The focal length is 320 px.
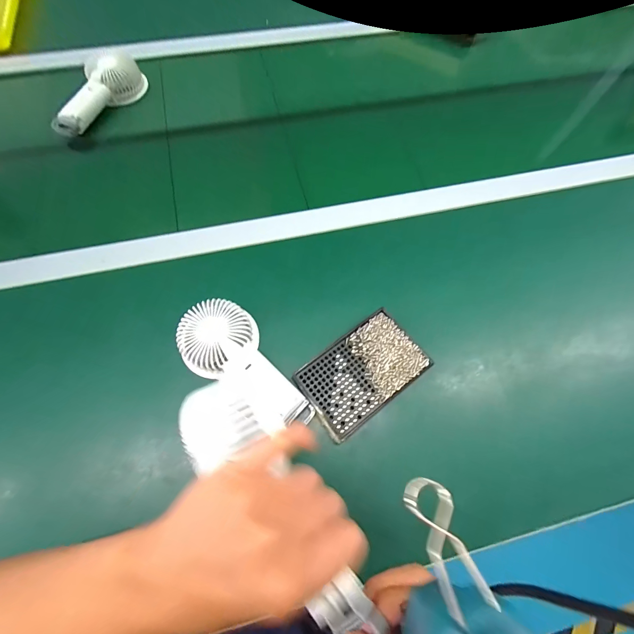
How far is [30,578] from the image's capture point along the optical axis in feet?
0.587

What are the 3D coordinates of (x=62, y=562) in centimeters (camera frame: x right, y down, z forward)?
(-14.8, 14.3, 18.4)

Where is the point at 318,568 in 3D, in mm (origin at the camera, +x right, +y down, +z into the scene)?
(1, 133, 168)

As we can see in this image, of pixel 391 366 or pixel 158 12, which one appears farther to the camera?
pixel 158 12

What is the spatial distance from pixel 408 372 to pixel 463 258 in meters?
0.268

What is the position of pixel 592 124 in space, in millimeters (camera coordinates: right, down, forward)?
(1410, -983, 1617)

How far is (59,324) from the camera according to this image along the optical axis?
1.570ft

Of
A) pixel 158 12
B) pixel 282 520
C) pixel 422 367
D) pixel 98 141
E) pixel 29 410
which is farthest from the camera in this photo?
pixel 158 12

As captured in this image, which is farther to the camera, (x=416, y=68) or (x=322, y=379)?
(x=416, y=68)

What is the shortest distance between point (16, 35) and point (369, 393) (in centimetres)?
101.4

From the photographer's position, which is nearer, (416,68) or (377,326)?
(377,326)

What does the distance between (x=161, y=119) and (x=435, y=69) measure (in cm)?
57.1

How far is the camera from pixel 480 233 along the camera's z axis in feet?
1.674

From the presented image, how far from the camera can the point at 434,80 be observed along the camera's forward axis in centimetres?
67.7

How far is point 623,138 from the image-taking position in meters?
1.587

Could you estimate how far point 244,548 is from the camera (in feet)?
0.532

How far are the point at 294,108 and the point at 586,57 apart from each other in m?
0.873

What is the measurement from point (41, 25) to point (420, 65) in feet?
2.838

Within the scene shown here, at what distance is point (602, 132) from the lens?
1617 mm

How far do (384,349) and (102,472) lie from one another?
0.809m

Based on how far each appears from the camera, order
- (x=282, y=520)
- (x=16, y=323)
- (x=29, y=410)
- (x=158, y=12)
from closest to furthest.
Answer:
(x=282, y=520) → (x=16, y=323) → (x=29, y=410) → (x=158, y=12)

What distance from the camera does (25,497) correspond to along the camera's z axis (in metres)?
0.674

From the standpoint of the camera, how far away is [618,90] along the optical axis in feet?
4.838
